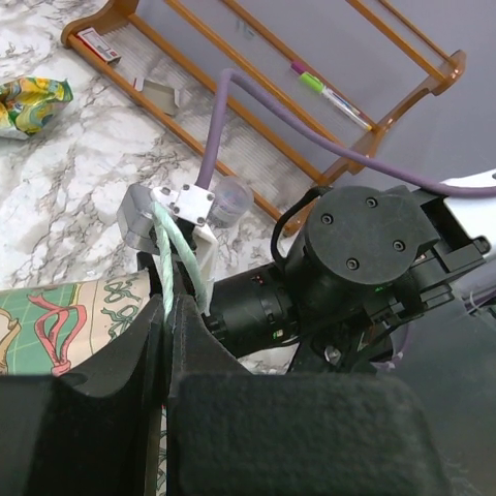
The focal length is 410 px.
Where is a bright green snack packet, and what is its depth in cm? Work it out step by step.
Location: (14, 109)
Opposite edges: (14, 137), (15, 79)
Span in pixels = √((15 − 14)² + (137 − 79)²) = 58 px
Real span ≈ 7.0 cm
Depth = focal length × real span ÷ span in pixels = 410 × 7.0 ÷ 58 = 49.5 cm
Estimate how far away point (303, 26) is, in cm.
67.6
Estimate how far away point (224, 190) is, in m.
0.59
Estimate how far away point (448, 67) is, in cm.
50.9
